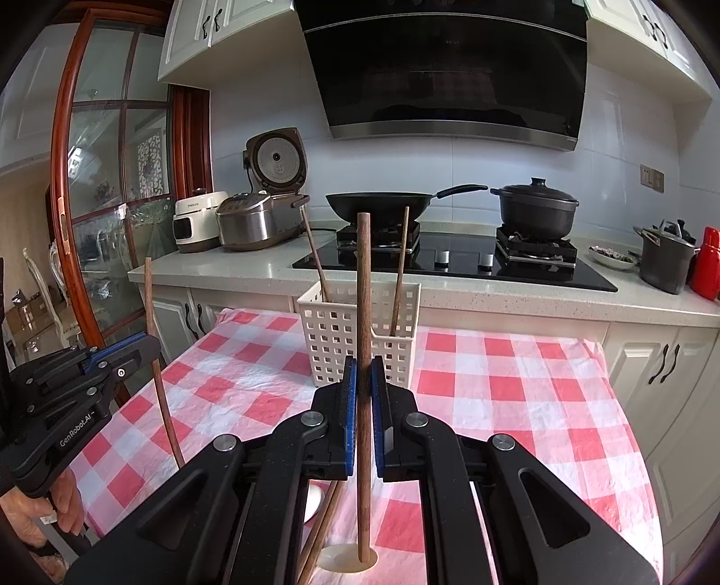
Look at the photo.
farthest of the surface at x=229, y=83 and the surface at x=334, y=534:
surface at x=229, y=83
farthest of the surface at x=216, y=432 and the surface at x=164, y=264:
surface at x=164, y=264
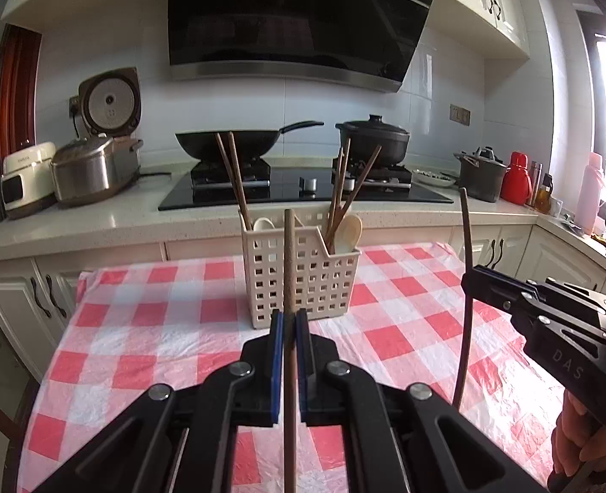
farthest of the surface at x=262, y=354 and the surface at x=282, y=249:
surface at x=282, y=249
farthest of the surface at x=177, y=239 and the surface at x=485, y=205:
surface at x=485, y=205
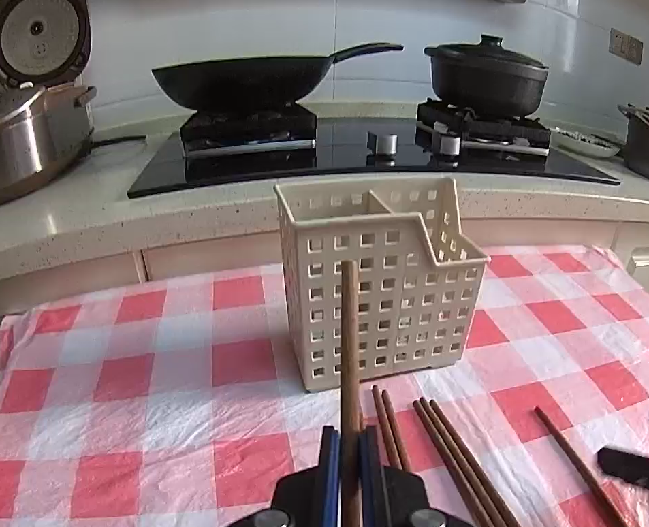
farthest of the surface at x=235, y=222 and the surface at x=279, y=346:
surface at x=235, y=222
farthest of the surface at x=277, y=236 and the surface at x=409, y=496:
surface at x=277, y=236
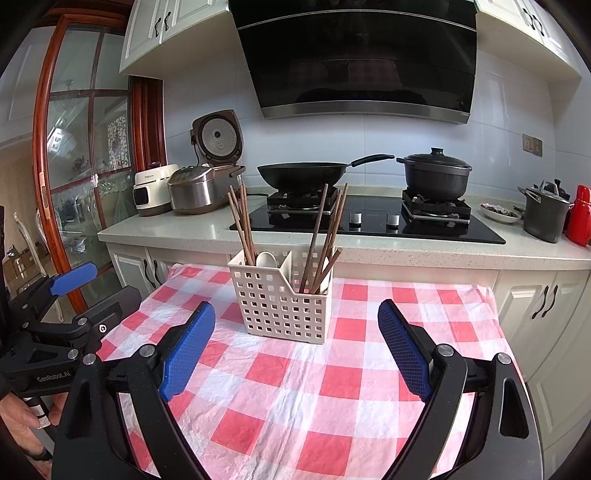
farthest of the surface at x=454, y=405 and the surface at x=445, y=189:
surface at x=445, y=189
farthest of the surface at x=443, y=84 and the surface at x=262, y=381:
surface at x=443, y=84
